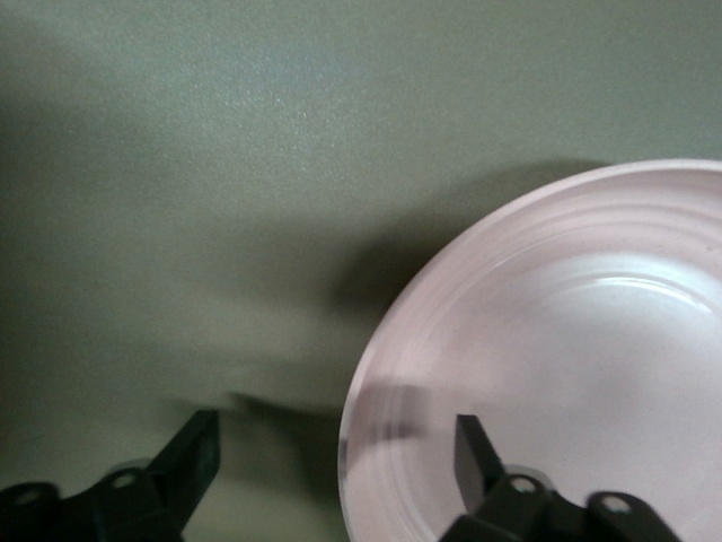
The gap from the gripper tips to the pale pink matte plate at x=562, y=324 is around 4 in.
